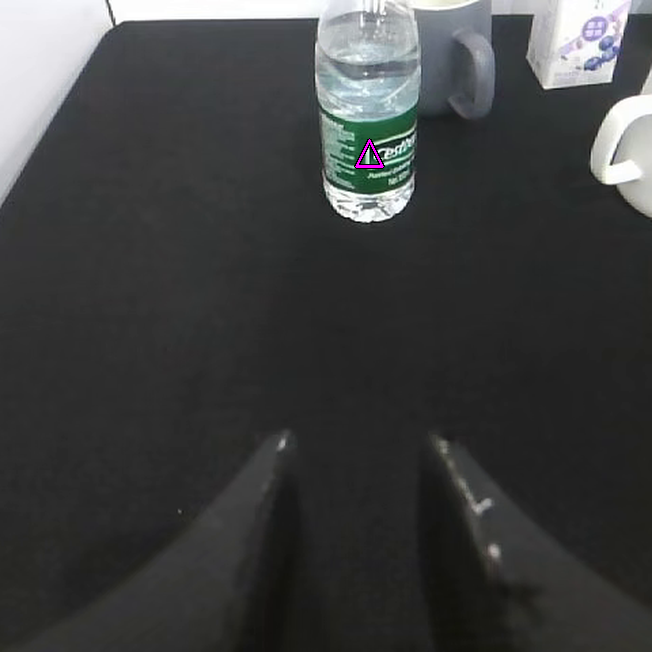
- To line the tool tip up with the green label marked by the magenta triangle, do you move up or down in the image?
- Up, toward the green label marked by the magenta triangle.
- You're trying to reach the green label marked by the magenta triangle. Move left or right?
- For the green label marked by the magenta triangle, it's right.
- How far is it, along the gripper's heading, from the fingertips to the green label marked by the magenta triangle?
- Something like 11.0 inches.
